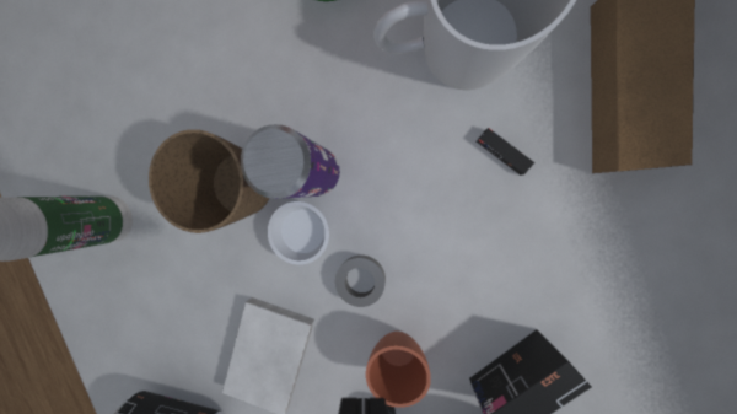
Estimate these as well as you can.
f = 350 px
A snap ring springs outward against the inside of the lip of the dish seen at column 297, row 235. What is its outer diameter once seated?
0.058 m
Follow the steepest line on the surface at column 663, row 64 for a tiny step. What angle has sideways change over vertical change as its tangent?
90 degrees
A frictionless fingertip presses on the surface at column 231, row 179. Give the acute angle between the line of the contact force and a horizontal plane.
90 degrees
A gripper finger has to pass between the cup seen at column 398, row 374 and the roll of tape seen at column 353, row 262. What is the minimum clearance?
0.035 m
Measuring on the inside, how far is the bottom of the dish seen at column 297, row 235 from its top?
0.018 m
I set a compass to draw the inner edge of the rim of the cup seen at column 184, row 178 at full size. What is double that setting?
0.083 m
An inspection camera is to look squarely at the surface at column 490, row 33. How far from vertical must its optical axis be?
0 degrees
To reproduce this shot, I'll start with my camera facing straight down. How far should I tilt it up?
5 degrees
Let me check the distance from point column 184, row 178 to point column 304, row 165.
0.169 m
